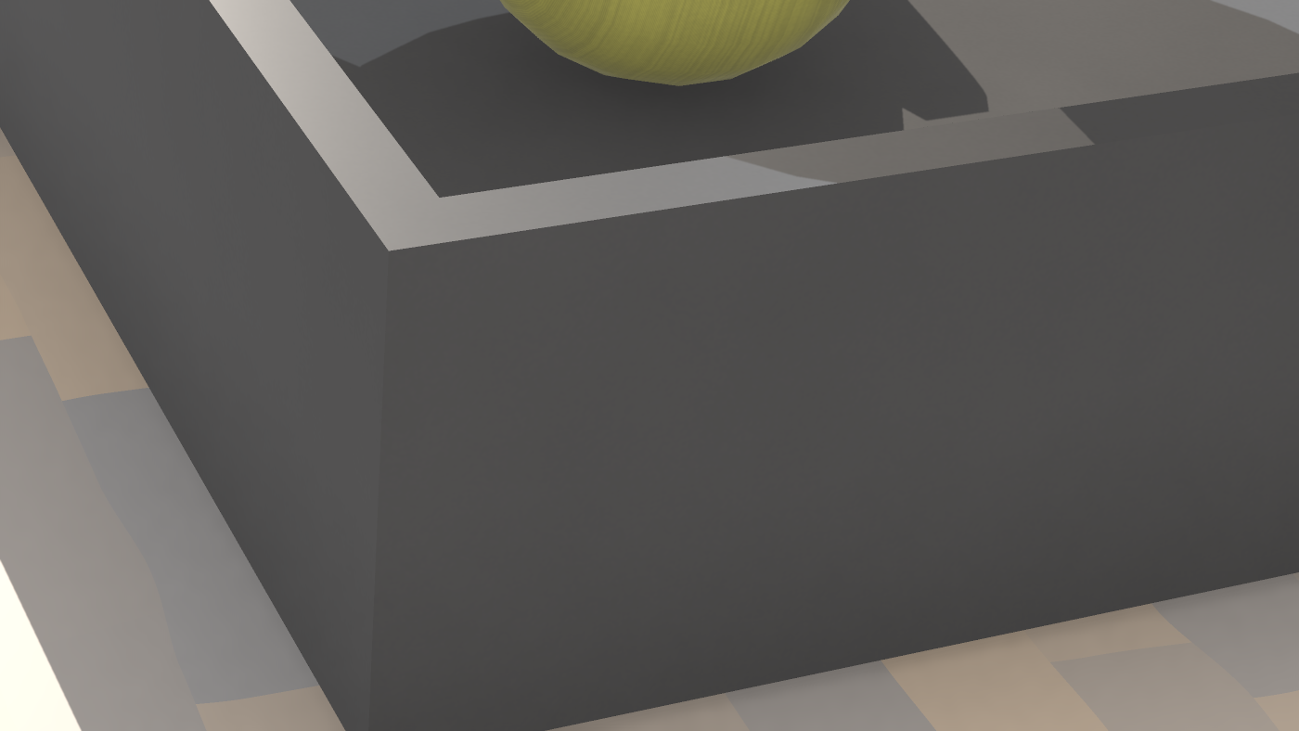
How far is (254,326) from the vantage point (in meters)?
0.452

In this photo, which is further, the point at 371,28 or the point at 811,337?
the point at 371,28

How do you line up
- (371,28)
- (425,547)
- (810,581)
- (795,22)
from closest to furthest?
(425,547), (810,581), (795,22), (371,28)

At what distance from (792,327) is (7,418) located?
13.3 centimetres

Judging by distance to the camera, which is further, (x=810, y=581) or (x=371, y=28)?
(x=371, y=28)

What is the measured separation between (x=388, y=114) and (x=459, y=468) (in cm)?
17.0

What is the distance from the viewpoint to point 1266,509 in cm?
48.0

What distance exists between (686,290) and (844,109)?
18.0cm

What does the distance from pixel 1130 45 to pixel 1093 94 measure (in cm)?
2.2

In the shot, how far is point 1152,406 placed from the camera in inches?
18.12

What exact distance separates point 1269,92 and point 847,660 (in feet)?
0.304

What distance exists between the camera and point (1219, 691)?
0.468 m

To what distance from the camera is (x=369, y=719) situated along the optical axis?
43.2 centimetres

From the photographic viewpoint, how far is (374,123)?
1.386 ft

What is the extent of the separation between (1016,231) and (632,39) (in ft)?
0.468

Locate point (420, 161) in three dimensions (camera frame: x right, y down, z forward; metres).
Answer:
(-0.037, -0.033, 0.565)

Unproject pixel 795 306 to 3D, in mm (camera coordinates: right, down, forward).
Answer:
(18, -7, 426)

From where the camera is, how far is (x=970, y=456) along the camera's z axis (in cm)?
45.1

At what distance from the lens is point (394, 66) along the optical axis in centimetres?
59.3

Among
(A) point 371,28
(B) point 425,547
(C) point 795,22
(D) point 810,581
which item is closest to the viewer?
(B) point 425,547

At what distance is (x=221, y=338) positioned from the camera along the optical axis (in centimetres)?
46.7

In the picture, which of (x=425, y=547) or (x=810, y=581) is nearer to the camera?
(x=425, y=547)

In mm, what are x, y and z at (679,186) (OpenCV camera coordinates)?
(4, -21, 415)
